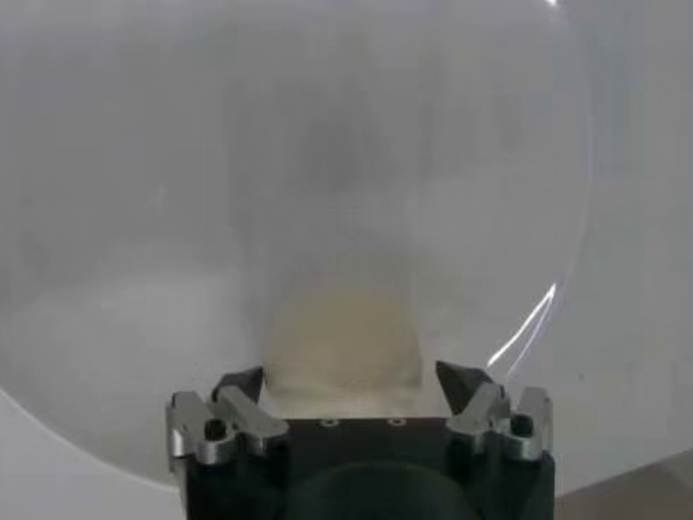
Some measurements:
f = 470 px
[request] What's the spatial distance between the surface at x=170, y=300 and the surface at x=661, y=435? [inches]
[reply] 13.4
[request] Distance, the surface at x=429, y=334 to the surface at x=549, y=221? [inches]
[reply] 3.8
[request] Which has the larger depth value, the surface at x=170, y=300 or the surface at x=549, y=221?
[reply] surface at x=549, y=221
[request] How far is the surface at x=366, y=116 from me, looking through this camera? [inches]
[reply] 9.0
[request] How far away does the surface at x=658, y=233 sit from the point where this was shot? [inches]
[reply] 11.9
